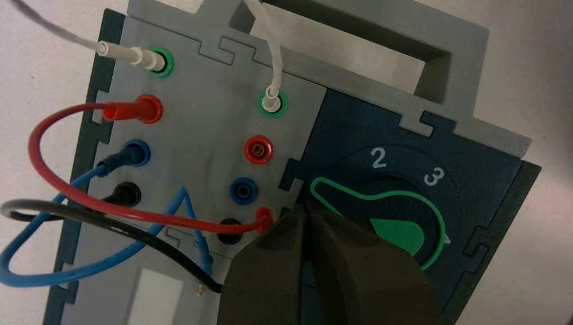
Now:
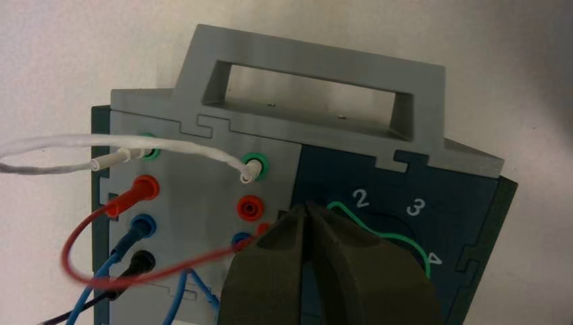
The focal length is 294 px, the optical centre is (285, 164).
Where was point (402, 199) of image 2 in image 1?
[421, 165]
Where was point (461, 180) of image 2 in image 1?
[484, 154]
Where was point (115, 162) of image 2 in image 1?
[124, 57]
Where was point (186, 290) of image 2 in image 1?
[169, 236]
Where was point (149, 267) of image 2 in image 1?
[134, 201]
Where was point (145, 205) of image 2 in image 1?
[143, 128]
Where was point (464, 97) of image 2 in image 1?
[482, 95]
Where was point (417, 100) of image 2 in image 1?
[454, 60]
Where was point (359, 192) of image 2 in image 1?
[377, 151]
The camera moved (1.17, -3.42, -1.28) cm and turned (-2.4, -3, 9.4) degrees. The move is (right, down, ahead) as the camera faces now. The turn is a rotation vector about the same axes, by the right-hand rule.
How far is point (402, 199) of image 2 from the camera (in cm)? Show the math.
Same point in image 1: (421, 165)
Lens distortion: small
Without the rotation = (421, 165) rotated by (2.4, 3, -9.4) degrees = (438, 128)
Disparity in y = 128 - 199 = -71 px
Pixels from centre = 128 - 164 = -36 px
Depth = (focal length * move down - pixels from centre * move ahead) / disparity = (294 * (-3.42) - (-36) * (-1.28)) / (-71) = (-1005.48 - 46.08) / (-71) = -1051.56 / (-71) = 14.8 cm
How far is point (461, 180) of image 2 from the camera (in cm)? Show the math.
Same point in image 1: (484, 154)
Lens distortion: small
Without the rotation = (484, 154) rotated by (2.4, 3, -9.4) degrees = (503, 106)
Disparity in y = 106 - 180 = -74 px
Pixels from centre = 106 - 164 = -58 px
Depth = (focal length * move down - pixels from centre * move ahead) / disparity = (294 * (-3.42) - (-58) * (-1.28)) / (-74) = (-1005.48 - 74.24) / (-74) = -1079.72 / (-74) = 14.6 cm
